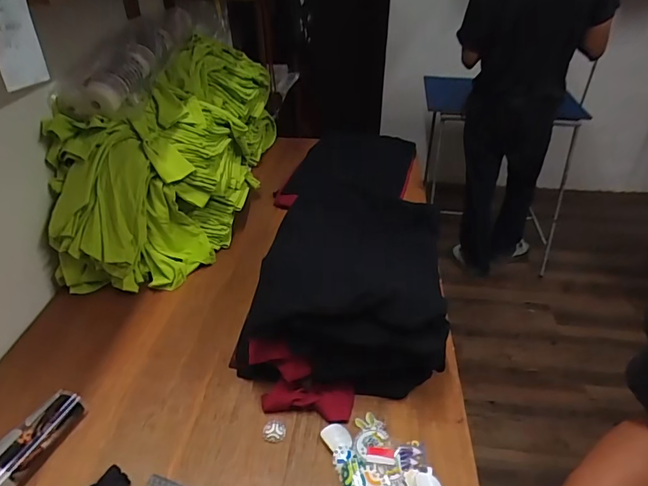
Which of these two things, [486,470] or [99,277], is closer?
[99,277]

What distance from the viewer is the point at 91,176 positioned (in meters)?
0.946

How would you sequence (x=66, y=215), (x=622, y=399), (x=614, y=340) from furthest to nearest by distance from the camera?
(x=614, y=340) > (x=622, y=399) > (x=66, y=215)

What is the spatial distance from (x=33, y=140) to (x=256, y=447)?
0.781m

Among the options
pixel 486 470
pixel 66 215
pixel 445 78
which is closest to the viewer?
pixel 66 215

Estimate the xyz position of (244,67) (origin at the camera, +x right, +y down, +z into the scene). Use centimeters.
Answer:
(-24.4, -53.6, 133.3)

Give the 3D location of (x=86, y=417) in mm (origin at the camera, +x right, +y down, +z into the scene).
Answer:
(-410, 301, 751)

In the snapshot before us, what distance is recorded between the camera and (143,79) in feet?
3.436

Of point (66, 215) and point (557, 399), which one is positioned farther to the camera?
point (557, 399)

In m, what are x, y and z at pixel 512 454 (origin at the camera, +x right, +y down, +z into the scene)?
(0.663, 0.748, 1.538)

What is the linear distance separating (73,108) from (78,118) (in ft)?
0.090

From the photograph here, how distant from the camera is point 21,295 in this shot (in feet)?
3.122

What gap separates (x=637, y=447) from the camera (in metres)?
0.371

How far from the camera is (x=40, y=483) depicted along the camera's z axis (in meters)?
0.671

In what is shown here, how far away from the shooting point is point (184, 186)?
1005mm

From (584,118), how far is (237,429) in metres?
2.129

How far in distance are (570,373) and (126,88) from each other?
6.227ft

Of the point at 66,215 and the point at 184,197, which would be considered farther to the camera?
the point at 184,197

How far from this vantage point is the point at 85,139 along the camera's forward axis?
946 millimetres

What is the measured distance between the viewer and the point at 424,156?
89.39 inches

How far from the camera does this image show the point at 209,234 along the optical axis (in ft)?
3.649

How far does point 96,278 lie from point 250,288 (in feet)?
1.193

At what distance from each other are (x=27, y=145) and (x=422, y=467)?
0.990 m
